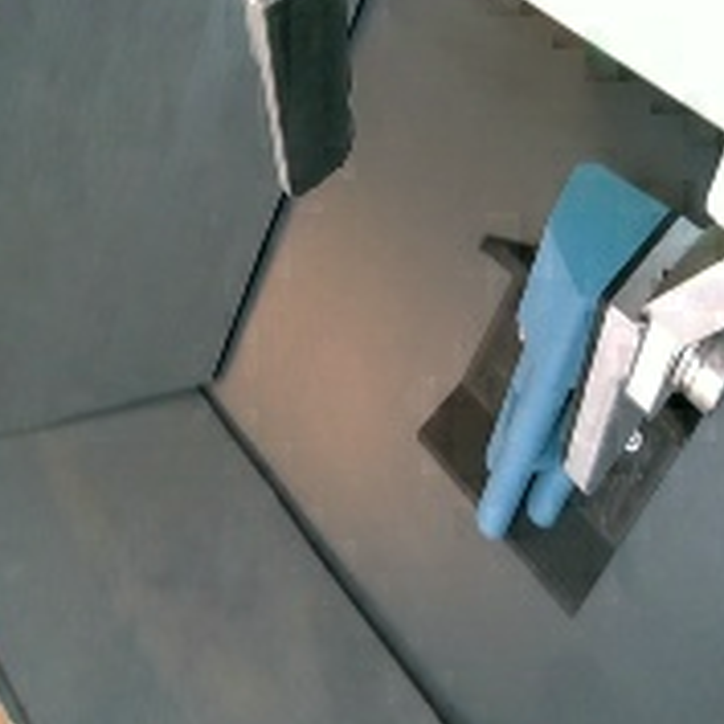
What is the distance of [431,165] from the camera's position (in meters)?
0.409

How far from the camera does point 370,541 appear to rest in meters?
0.451

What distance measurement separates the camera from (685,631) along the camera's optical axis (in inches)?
13.27

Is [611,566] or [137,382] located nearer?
[611,566]

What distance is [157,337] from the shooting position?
1.650ft

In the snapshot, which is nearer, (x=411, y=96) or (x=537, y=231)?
(x=537, y=231)

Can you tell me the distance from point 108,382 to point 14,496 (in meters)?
0.095

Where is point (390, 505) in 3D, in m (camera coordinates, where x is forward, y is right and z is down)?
(0.439, 0.020, 0.075)

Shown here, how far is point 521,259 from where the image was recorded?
0.325 metres

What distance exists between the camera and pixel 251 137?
1.483ft

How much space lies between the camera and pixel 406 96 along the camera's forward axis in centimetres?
41.6

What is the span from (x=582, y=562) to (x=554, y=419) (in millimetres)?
98

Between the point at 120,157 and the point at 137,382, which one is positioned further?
the point at 137,382

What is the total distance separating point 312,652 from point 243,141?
27.0 cm

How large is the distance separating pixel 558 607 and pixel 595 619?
0.023m

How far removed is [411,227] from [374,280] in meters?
0.038

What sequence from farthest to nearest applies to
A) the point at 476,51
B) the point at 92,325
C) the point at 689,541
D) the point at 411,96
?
the point at 92,325
the point at 411,96
the point at 476,51
the point at 689,541

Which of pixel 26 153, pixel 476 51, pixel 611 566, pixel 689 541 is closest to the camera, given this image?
pixel 689 541

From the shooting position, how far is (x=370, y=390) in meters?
0.444

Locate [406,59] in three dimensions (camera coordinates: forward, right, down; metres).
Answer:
(0.415, 0.030, -0.145)

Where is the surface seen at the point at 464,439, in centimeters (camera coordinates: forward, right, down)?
(38.1, 6.2, 3.5)

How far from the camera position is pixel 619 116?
0.345 metres

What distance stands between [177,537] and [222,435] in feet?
0.225
